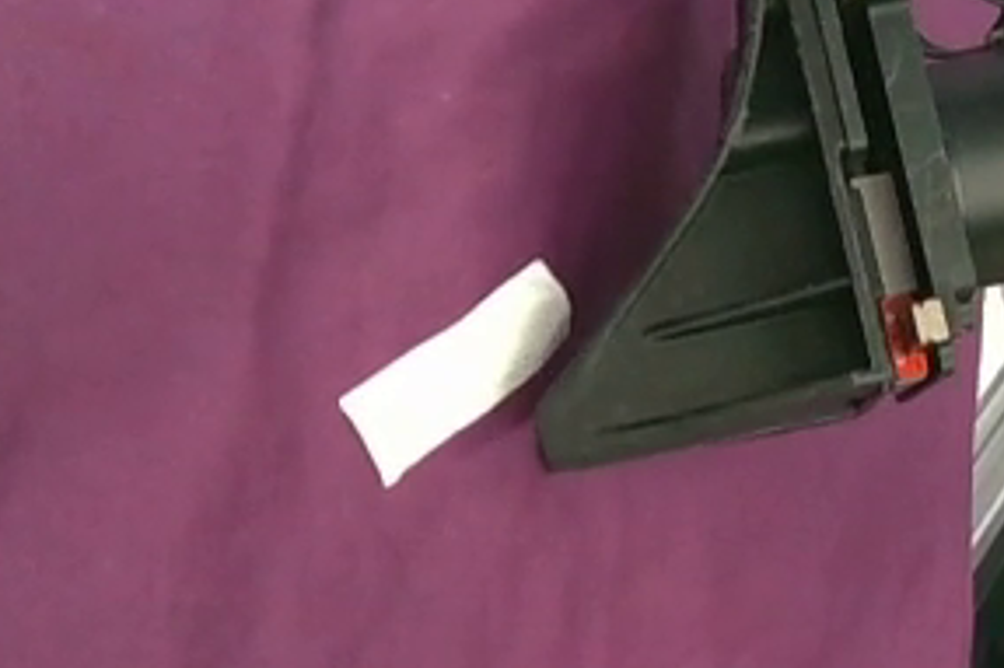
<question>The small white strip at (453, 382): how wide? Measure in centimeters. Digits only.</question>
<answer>2.3</answer>
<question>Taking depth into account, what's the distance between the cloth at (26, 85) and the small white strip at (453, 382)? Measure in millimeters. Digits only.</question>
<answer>112</answer>
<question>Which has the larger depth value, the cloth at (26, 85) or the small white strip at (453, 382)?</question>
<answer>small white strip</answer>
